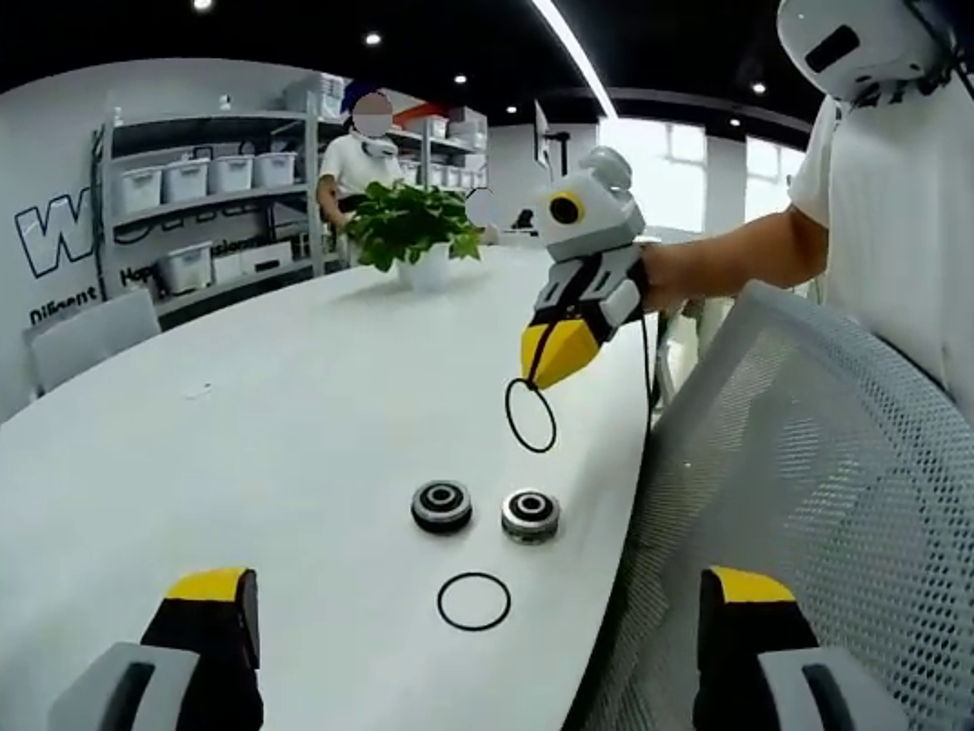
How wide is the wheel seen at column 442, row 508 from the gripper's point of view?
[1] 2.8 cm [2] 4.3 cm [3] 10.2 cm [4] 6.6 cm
2

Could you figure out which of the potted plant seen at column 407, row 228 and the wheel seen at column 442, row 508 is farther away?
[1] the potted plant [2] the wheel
1

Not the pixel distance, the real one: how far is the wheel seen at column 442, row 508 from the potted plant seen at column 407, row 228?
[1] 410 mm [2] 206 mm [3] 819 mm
3

